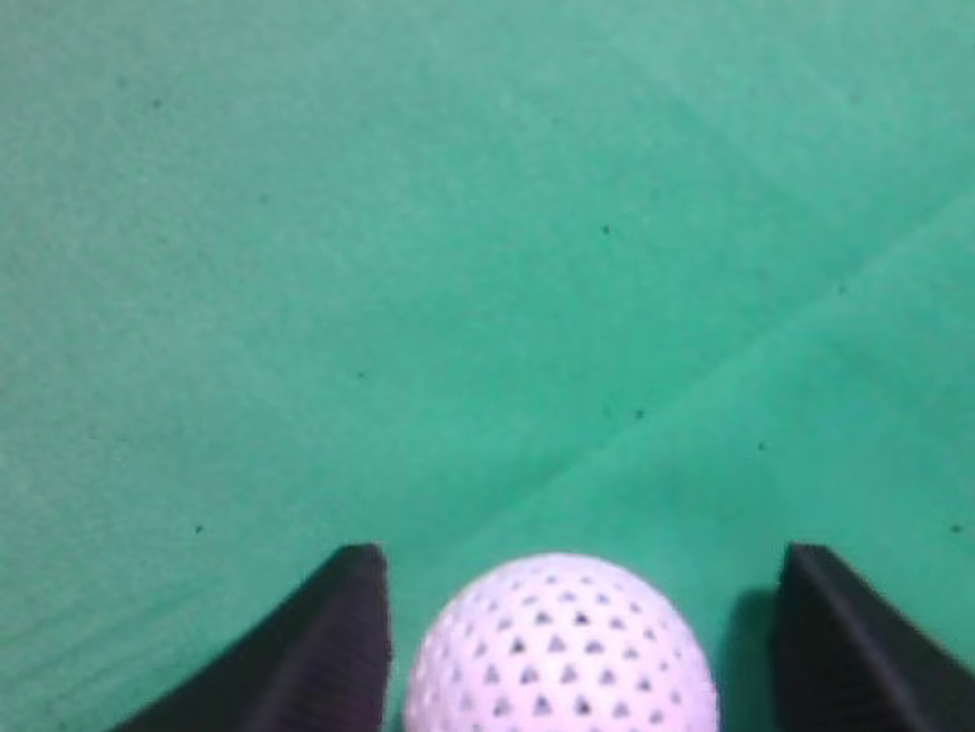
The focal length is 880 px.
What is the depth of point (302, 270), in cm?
13.4
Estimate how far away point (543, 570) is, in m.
0.11
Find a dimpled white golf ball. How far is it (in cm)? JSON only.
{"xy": [561, 704], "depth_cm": 9.4}
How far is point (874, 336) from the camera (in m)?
0.14
